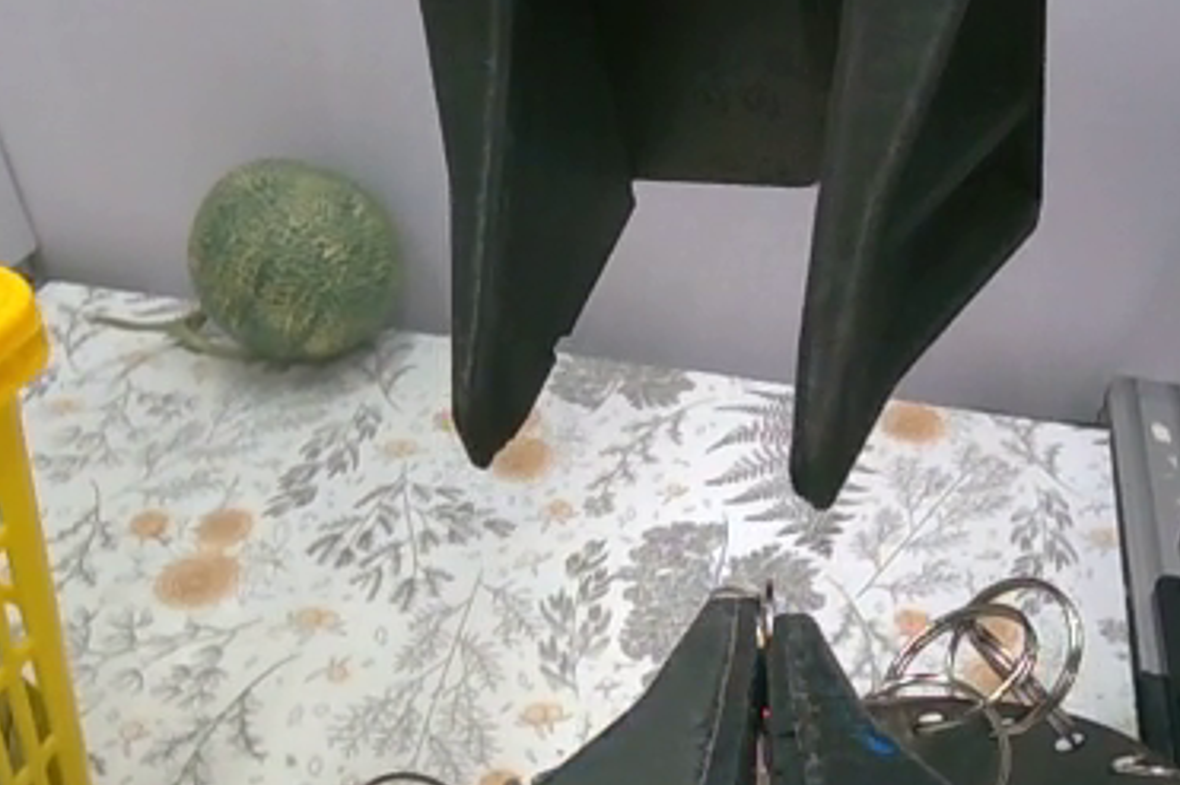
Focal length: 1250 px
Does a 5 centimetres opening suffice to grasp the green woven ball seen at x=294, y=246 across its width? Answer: No.
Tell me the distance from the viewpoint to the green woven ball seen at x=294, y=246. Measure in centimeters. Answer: 70.1 centimetres.
